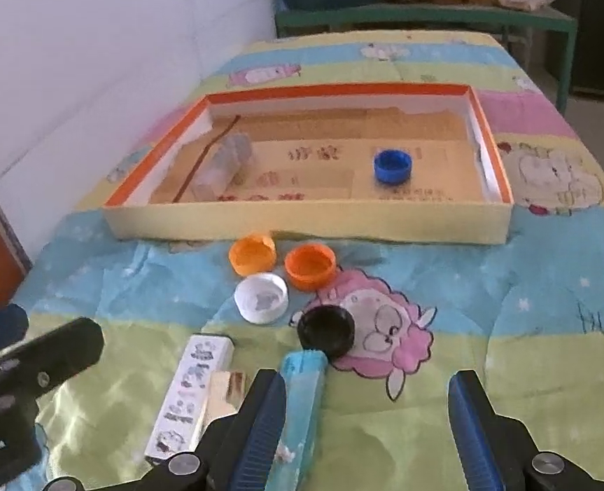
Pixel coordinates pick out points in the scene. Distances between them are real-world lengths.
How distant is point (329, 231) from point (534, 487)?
9.10 inches

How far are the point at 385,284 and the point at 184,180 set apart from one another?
0.220 meters

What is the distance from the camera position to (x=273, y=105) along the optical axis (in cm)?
47.2

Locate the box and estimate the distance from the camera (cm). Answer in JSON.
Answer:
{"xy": [189, 394], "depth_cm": 20.3}

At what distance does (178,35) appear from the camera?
23.09 inches

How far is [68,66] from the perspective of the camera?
1.229 ft

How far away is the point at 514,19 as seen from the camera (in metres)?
0.913

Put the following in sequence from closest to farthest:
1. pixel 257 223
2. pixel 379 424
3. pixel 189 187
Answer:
pixel 379 424
pixel 257 223
pixel 189 187

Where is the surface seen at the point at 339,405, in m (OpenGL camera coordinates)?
(0.016, -0.076, -0.197)

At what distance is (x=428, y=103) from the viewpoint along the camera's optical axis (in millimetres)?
429

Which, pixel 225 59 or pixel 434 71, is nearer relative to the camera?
pixel 434 71

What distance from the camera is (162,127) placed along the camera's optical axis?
0.519m

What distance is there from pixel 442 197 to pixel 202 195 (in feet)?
0.620

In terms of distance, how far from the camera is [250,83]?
596 mm

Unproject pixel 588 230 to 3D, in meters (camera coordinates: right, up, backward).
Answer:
(0.206, 0.013, -0.263)

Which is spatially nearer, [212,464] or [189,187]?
[212,464]

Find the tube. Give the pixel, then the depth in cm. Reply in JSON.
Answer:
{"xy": [297, 419], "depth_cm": 18.4}

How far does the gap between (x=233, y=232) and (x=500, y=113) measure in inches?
12.77

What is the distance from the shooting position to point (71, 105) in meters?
0.386
